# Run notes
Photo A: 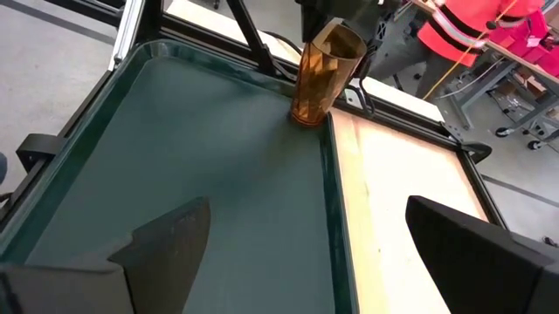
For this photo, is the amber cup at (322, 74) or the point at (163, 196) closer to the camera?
Should be the point at (163, 196).
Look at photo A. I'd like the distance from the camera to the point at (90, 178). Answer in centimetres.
I'd say 30.8 centimeters.
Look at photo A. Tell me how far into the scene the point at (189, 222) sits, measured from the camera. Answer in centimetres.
Looks like 8.5 centimeters.
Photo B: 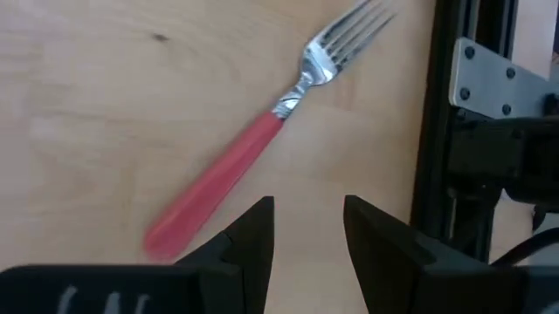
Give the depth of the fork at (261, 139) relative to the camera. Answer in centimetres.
Roughly 16.0 centimeters.
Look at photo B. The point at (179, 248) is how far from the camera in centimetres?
Looks like 14.8 centimeters.
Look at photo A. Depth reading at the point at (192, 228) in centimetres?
It's about 8.8 centimeters away.
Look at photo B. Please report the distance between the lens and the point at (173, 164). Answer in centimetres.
Around 14.7 centimeters.
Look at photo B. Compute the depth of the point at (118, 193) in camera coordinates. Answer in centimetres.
I'd say 13.6 centimeters.
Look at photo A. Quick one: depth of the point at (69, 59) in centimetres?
The camera is 139.8 centimeters from the point at (69, 59).
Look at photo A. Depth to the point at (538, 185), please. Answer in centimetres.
About 263.5 centimeters.
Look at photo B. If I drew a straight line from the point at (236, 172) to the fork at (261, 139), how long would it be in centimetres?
Estimated: 2.4 centimeters.
